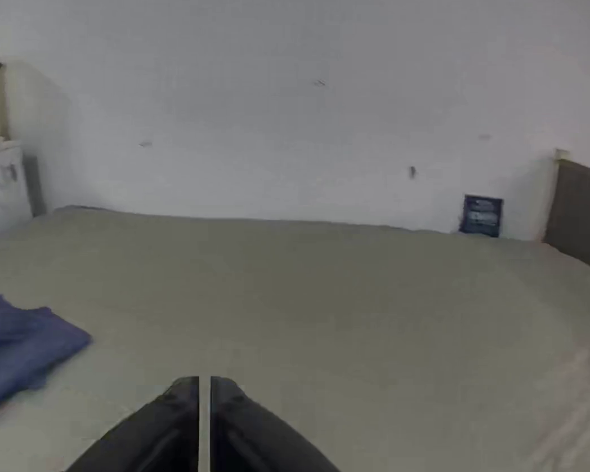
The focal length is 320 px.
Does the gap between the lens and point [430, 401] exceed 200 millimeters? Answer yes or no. yes
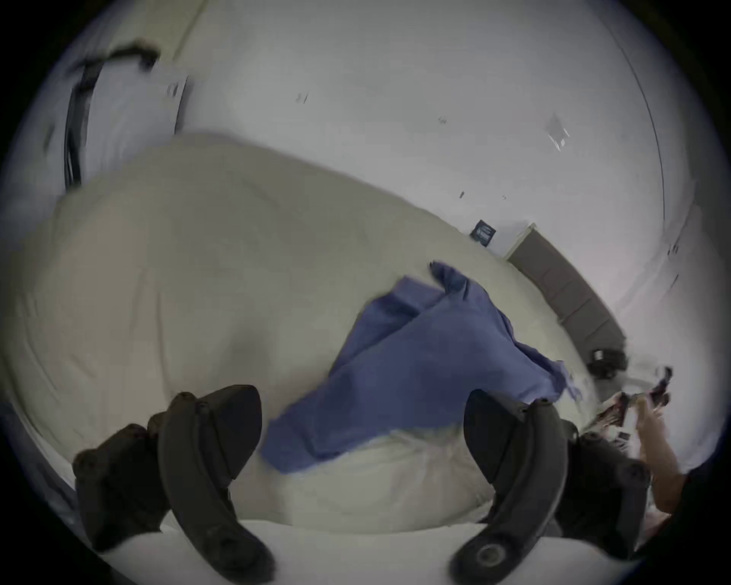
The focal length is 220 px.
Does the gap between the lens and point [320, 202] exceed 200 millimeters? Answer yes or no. yes
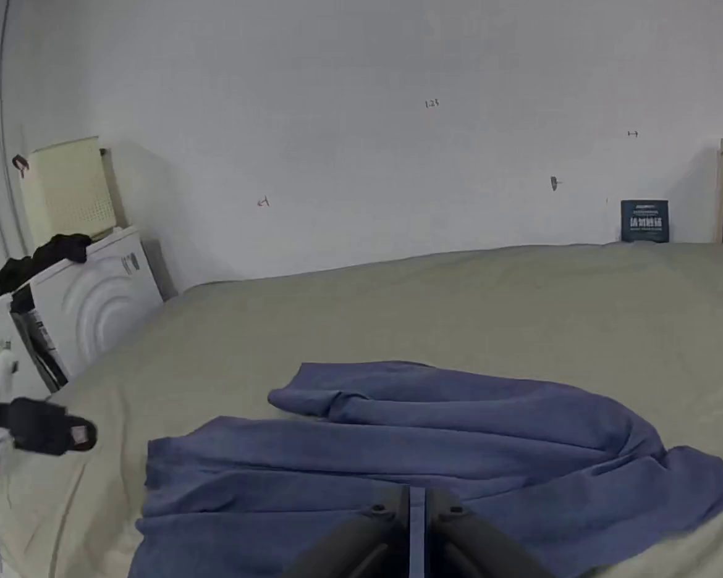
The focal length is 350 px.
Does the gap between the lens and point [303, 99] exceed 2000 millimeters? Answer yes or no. no
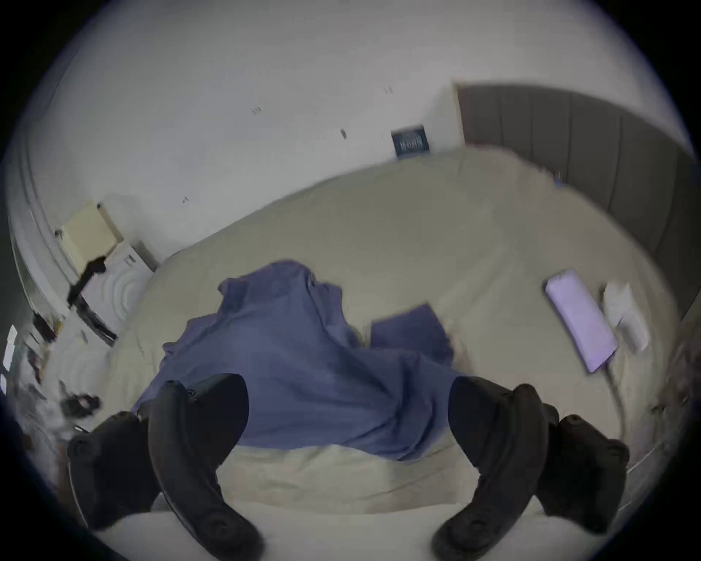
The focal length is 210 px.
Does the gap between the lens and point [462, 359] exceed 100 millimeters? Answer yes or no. yes
